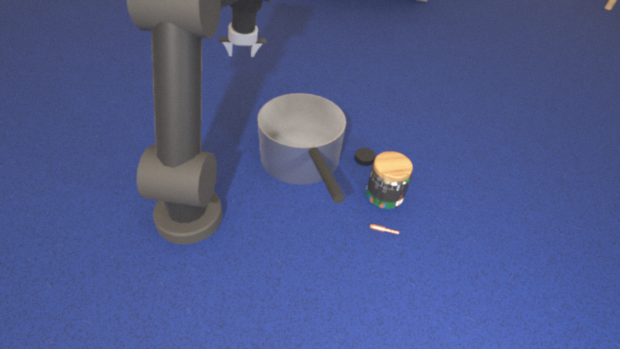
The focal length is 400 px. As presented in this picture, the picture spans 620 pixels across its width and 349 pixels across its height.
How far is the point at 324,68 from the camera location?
1279mm

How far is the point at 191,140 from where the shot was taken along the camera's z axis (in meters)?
0.69

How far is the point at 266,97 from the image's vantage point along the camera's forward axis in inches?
45.18

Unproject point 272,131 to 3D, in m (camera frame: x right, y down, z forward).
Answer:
(-0.095, -0.108, 1.006)

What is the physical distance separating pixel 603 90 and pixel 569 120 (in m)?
0.26

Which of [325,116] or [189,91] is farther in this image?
[325,116]

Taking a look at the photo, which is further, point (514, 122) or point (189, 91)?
point (514, 122)

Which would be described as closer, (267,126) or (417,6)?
(267,126)

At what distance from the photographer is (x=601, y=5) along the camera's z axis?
5.936 feet

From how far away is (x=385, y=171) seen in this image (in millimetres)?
814

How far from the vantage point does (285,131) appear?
1.04 meters

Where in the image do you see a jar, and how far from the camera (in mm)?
(389, 179), 813 mm

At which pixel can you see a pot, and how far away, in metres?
(302,130), 1.045 metres

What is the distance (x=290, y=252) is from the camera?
0.78 m

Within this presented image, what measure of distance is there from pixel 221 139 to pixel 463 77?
81.3 centimetres

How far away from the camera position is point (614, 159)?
1.04 meters

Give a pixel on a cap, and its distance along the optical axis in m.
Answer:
(365,156), 0.969 m

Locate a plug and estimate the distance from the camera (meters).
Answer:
(383, 228), 0.824 meters

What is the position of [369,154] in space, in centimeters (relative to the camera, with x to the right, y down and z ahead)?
(14.7, -4.8, 97.6)

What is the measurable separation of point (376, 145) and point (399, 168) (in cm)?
21.3

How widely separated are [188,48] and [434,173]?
631mm
